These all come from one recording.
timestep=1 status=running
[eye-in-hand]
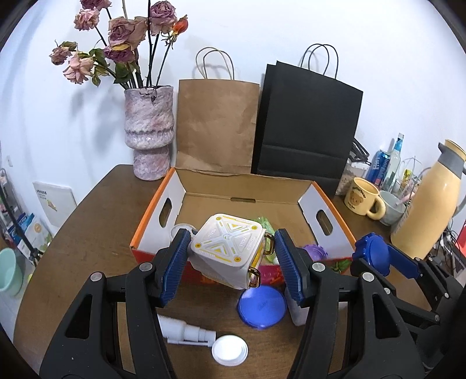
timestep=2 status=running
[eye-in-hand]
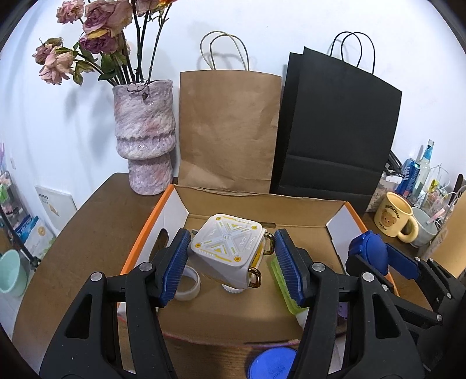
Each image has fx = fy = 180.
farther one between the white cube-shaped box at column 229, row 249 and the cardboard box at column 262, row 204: the cardboard box
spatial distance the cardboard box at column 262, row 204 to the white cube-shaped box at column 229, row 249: 208 mm
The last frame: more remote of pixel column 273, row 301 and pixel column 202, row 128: pixel column 202, row 128
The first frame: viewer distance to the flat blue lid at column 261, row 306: 191 mm
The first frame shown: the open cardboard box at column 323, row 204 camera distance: 337 mm
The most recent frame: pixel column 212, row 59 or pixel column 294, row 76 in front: pixel column 294, row 76
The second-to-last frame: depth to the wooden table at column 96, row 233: 261 mm
